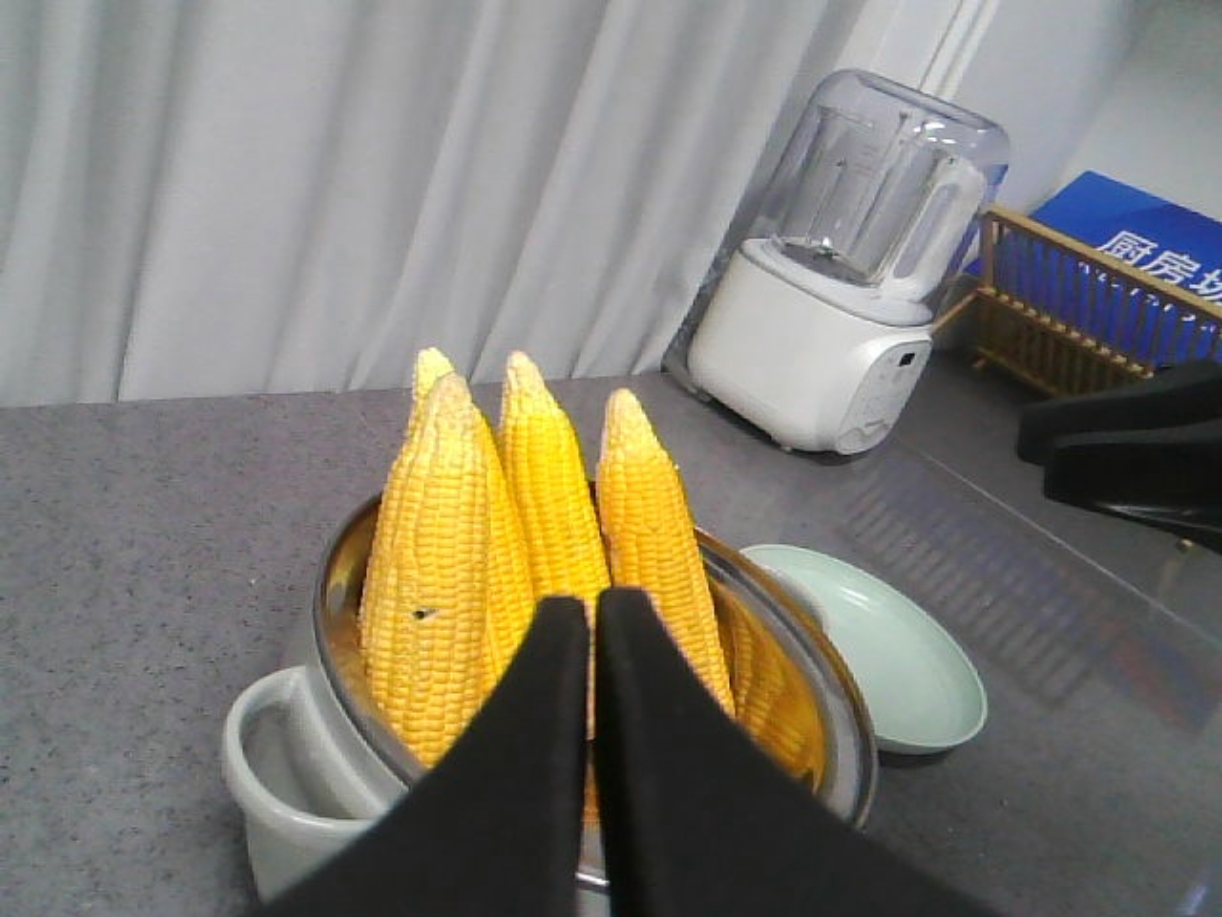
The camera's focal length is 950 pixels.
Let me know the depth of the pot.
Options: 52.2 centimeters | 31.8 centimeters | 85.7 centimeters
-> 31.8 centimeters
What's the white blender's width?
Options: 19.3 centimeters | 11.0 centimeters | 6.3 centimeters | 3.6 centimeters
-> 19.3 centimeters
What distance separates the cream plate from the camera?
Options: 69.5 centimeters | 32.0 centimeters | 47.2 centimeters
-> 69.5 centimeters
